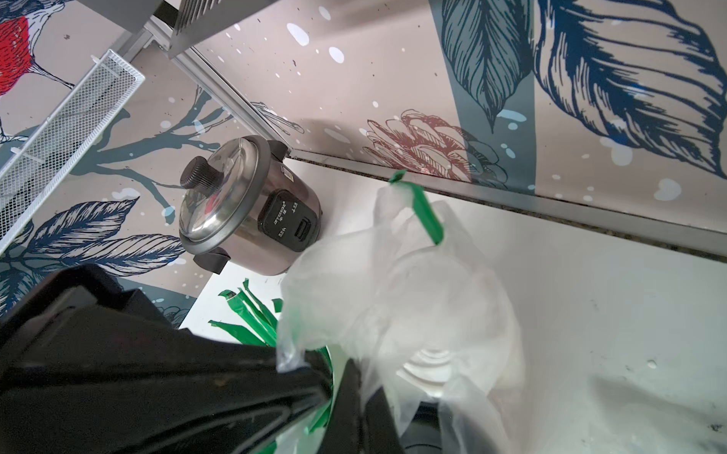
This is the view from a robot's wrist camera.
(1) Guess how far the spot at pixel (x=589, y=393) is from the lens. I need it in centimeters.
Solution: 24.0 centimeters.
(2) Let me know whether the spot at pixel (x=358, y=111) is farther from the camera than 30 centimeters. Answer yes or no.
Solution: Yes.
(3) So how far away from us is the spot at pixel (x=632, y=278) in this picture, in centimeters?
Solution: 25.9 centimeters.
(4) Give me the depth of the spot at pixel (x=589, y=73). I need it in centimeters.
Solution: 21.4 centimeters.
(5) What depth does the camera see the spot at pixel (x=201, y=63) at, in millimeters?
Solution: 555 millimeters.
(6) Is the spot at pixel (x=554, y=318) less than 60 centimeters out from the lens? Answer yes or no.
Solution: Yes.
